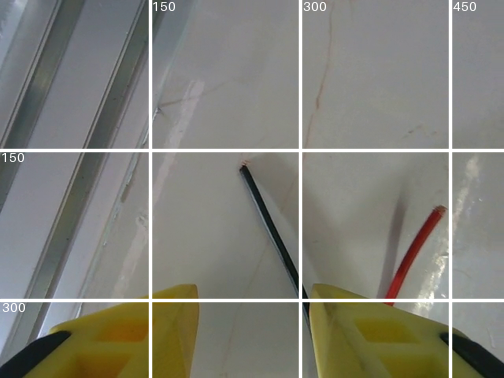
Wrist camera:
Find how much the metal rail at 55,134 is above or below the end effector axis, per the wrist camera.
Shift 4.0 cm up to line up.
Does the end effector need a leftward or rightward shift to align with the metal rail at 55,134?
Looks like left.
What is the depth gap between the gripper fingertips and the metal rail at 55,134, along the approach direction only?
Looks like 4.0 cm.
